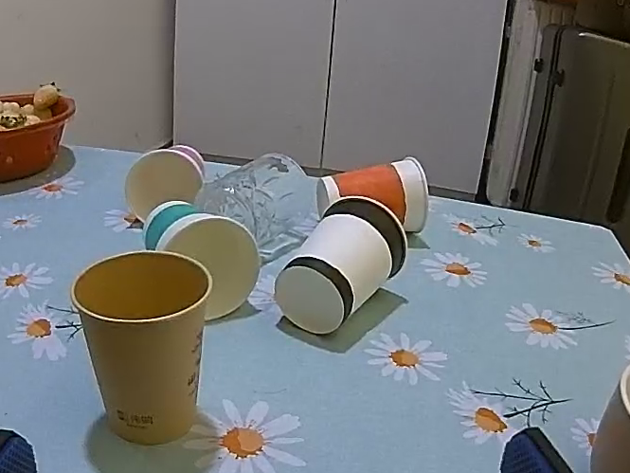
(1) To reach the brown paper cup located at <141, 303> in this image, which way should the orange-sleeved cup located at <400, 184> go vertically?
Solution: down
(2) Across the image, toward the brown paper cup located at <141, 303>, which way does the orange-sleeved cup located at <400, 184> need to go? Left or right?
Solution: left
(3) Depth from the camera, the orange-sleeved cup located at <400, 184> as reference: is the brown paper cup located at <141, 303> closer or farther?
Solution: closer
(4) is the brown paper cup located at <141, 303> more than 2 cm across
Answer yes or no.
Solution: yes
